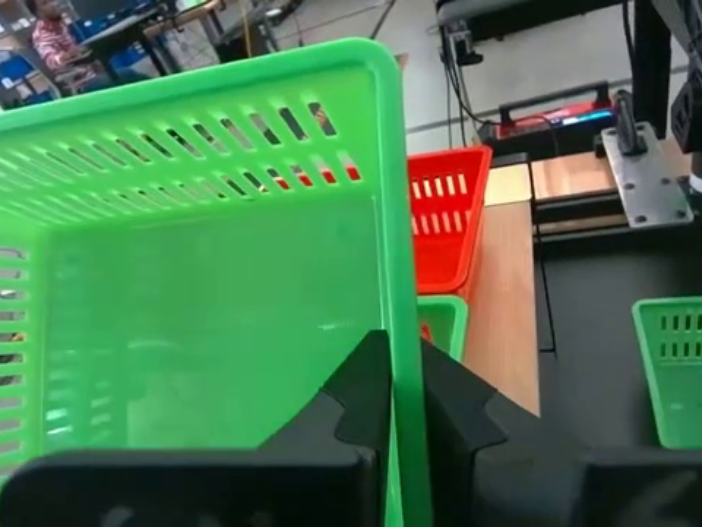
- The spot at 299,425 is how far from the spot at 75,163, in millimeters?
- 133 mm
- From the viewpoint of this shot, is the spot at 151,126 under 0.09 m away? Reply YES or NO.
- NO
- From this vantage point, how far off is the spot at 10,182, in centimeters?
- 16.4 cm
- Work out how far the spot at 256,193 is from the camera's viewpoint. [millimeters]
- 174 mm
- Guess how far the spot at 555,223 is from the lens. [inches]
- 18.8 in
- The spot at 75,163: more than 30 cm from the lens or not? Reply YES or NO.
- NO
